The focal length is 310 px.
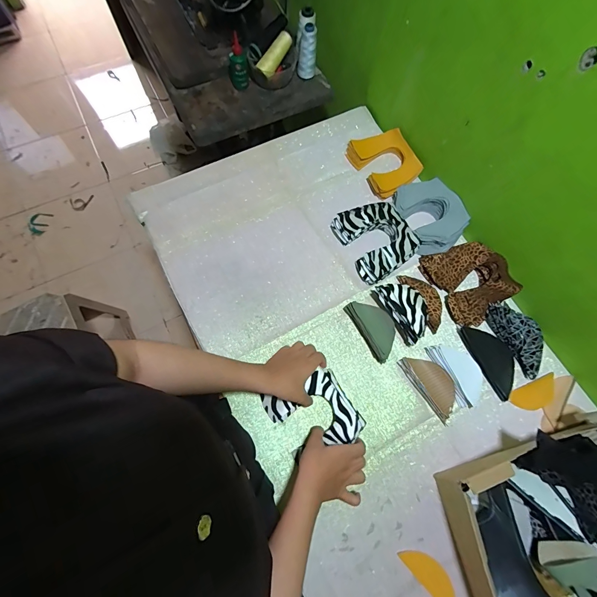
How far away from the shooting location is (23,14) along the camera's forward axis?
1.722 metres

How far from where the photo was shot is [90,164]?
1.563 metres

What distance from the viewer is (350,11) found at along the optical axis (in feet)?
2.358

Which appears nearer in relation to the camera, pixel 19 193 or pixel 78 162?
pixel 19 193

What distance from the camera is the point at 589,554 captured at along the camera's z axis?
403 mm

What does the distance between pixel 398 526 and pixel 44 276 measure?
1574mm

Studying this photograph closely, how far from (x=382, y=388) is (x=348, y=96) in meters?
0.707

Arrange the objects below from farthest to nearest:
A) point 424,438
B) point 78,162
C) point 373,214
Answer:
point 78,162 > point 373,214 > point 424,438

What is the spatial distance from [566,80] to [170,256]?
67.8 cm

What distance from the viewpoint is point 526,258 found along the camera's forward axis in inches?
23.09

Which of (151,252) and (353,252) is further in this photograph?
(151,252)

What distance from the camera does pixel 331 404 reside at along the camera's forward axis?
55.0 centimetres

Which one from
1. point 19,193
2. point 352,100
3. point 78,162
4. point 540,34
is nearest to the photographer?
point 540,34

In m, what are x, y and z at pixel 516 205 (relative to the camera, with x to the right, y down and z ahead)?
(0.386, -0.164, 0.562)

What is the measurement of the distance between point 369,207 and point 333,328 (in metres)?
0.267

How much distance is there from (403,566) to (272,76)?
1032 mm

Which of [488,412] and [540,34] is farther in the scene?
[488,412]

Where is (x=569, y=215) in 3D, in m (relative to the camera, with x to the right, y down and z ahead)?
(0.414, -0.127, 0.488)

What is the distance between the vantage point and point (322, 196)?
2.334 feet

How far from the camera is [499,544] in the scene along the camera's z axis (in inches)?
17.55

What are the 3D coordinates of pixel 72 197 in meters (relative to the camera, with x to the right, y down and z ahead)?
(-1.065, -0.476, 1.453)

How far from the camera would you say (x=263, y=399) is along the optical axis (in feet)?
1.813

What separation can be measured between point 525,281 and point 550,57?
351 millimetres
